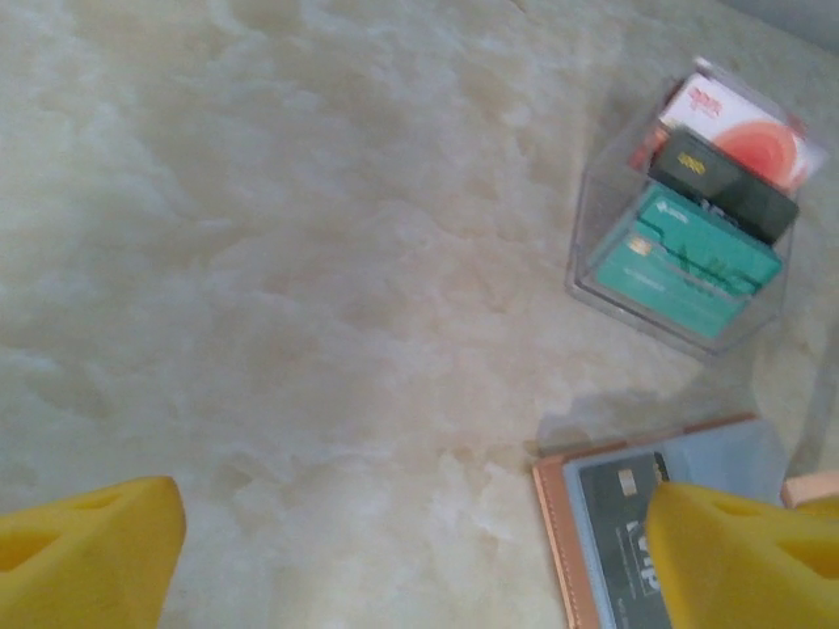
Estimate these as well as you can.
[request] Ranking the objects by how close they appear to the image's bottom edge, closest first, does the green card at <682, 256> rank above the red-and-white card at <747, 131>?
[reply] yes
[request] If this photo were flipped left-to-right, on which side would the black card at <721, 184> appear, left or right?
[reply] left
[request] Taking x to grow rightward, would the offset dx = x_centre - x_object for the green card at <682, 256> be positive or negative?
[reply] negative
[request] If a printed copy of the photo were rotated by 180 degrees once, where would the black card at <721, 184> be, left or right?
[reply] left
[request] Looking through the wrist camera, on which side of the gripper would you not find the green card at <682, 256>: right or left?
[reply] left
